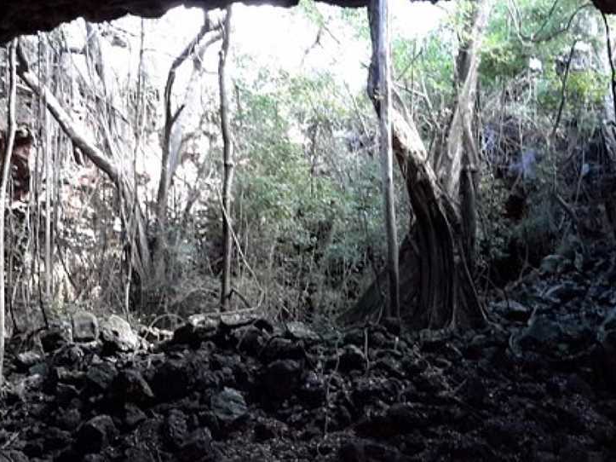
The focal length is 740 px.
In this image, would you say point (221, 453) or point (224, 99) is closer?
point (221, 453)

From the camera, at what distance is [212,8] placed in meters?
4.04

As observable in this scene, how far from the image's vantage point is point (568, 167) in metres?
8.36

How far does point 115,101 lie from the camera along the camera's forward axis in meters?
7.64

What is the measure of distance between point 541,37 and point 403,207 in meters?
2.21

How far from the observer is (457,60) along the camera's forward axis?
695cm

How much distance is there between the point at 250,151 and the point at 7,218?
296 cm

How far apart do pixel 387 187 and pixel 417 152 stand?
604 millimetres

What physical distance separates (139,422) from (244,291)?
11.9ft

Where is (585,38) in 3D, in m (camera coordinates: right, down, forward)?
(2.77, -1.92, 7.43)

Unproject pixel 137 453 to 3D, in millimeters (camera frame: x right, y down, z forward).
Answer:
(-823, 1076, 3542)

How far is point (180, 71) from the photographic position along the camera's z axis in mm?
8779

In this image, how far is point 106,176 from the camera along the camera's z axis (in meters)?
7.68

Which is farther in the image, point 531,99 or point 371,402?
point 531,99

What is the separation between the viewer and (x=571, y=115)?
8.11 metres

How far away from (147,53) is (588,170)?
5122 millimetres

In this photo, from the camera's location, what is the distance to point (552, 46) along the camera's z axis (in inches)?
283

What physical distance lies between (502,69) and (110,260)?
4.46 m

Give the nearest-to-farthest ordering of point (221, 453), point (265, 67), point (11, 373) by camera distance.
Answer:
point (221, 453), point (11, 373), point (265, 67)

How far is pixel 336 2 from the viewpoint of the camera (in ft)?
14.4

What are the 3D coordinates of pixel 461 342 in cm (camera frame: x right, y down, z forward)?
(103, 75, 498)

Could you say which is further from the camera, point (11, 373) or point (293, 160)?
point (293, 160)

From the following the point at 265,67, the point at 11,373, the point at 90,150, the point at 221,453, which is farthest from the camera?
the point at 265,67
